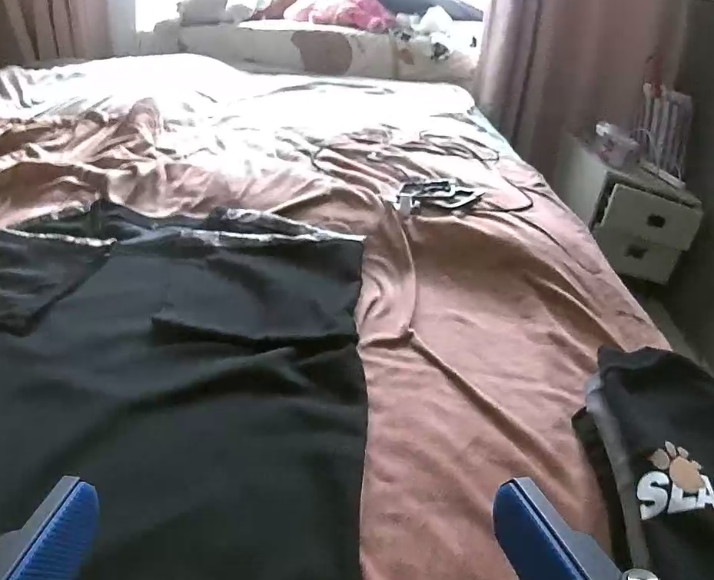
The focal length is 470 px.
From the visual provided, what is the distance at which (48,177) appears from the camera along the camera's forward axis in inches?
26.90

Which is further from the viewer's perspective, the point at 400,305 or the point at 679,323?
the point at 679,323

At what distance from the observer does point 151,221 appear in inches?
23.50

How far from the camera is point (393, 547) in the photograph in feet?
0.929

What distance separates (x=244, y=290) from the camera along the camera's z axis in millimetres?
495

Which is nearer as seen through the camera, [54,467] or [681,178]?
[54,467]

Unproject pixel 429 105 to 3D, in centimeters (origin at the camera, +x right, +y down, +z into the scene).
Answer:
(20.9, -51.1, 129.1)

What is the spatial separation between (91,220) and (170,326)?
0.873 ft

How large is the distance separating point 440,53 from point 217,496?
5.266ft

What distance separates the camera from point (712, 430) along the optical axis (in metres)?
0.295

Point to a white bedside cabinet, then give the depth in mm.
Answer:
[648,227], 1342 mm

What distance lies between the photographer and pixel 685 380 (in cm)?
34.5

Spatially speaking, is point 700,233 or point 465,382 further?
point 700,233

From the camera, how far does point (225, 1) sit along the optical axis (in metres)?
1.455

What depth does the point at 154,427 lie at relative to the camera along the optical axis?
1.104ft

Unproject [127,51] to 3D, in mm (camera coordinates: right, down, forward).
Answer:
(-799, -902, 1516)

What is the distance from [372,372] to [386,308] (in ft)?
0.323

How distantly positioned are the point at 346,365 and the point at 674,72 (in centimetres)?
170.7
